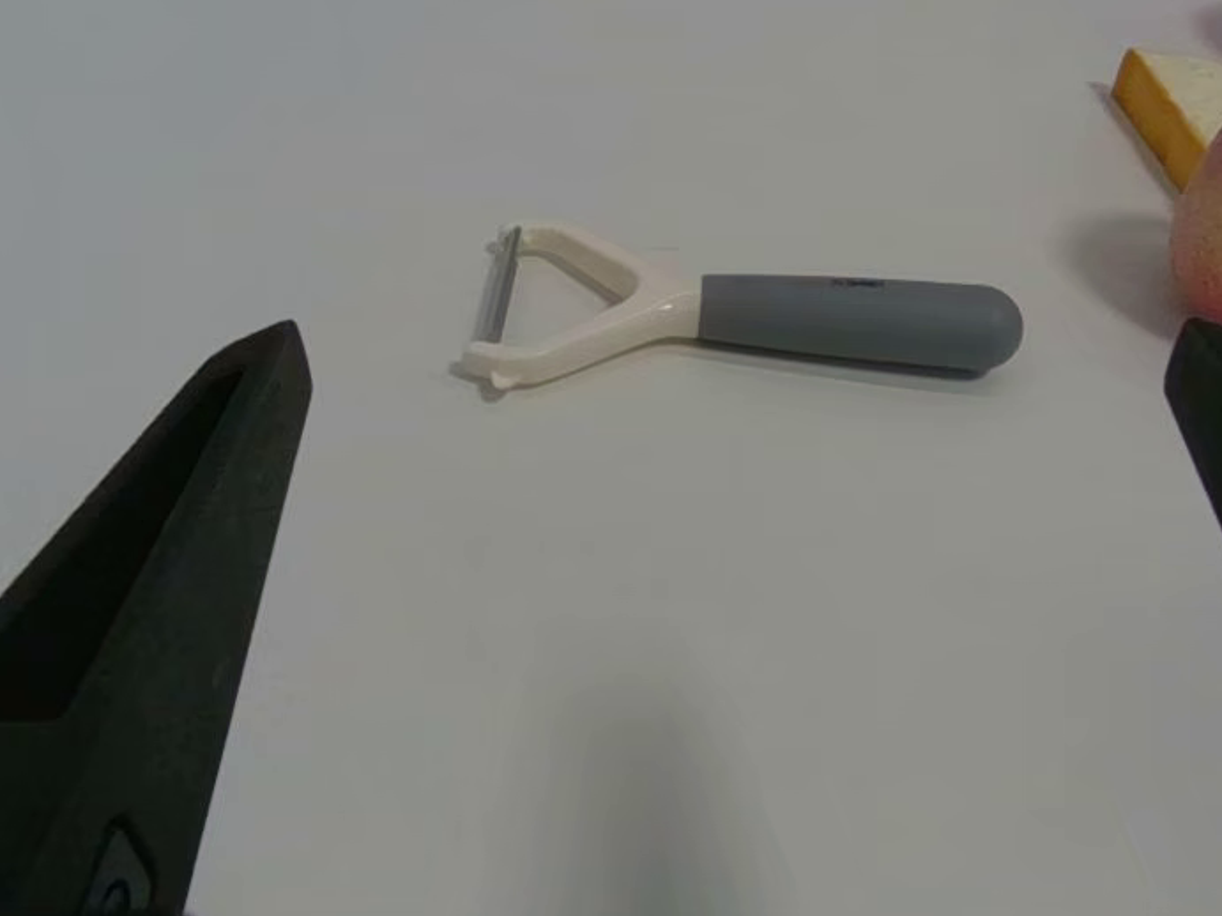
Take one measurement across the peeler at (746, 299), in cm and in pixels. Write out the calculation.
True span ≈ 13.7 cm
Edge pixels: (481, 307), (1003, 292)
Apparent span = √((1003 - 481)² + (307 - 292)²) = 522 px
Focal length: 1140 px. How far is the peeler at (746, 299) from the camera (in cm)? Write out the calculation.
Distance = focal length · true span / apparent span = 1140 · 13.7 / 522 = 29.9 cm
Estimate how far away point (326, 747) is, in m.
0.202
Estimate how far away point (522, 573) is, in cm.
23.7
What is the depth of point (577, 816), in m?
0.197
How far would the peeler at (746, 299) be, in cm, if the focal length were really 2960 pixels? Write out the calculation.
Distance = focal length · true span / apparent span = 2960 · 13.7 / 522 = 77.7 cm
